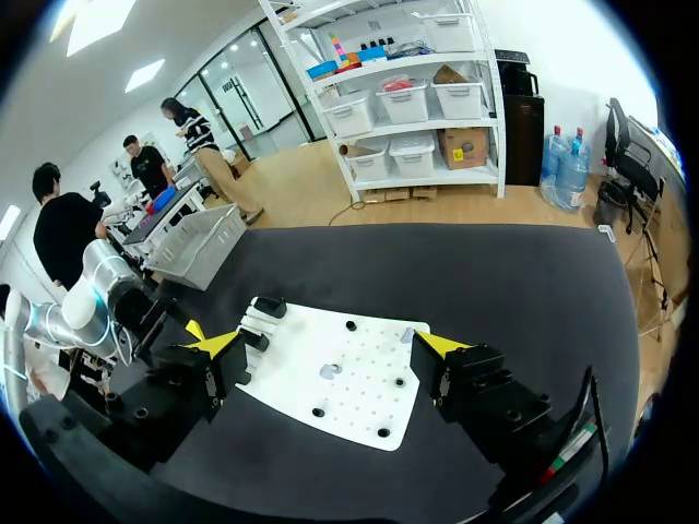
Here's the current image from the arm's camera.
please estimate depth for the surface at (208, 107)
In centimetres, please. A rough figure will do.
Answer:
326 cm
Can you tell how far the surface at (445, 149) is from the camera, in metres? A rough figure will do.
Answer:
1.36 m
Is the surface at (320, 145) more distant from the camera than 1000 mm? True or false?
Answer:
true
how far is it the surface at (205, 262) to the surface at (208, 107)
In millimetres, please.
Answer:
4517 mm
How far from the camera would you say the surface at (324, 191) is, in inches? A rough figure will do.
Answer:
84 in
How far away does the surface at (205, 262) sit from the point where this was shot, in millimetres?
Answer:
482 mm
